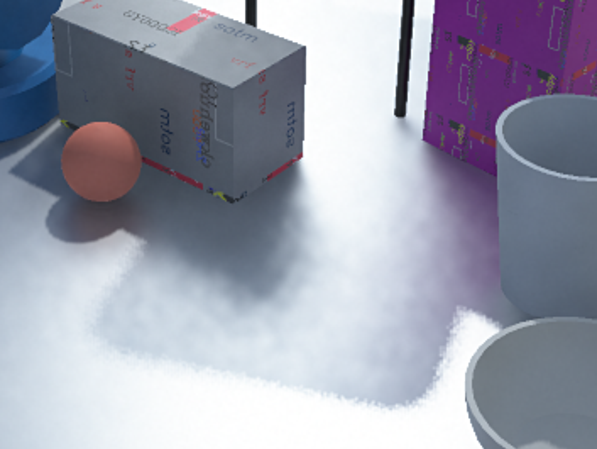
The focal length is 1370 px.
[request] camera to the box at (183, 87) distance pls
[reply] 720 mm
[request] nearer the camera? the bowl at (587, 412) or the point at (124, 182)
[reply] the bowl at (587, 412)
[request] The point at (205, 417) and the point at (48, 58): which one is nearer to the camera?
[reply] the point at (205, 417)
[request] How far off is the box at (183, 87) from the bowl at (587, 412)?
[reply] 269 mm
